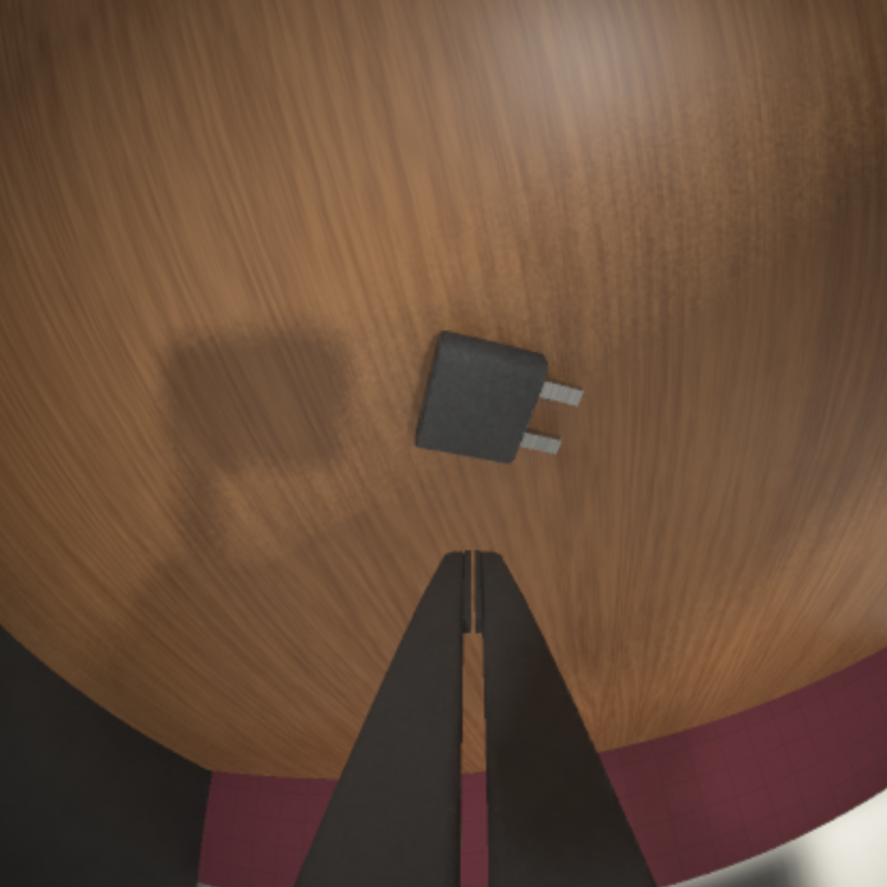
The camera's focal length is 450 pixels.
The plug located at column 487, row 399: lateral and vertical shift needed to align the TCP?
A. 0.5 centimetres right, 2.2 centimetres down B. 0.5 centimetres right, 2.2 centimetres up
B
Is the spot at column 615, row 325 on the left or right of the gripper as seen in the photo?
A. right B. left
A
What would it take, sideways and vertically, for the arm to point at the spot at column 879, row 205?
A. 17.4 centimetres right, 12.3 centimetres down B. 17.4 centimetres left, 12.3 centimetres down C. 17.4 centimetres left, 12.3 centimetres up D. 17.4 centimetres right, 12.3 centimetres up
D
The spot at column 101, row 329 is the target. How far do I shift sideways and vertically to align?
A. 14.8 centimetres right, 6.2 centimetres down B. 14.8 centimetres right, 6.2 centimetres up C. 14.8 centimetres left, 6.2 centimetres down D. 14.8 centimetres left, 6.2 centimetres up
D
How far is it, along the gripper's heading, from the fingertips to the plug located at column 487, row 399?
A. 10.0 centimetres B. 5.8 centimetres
B
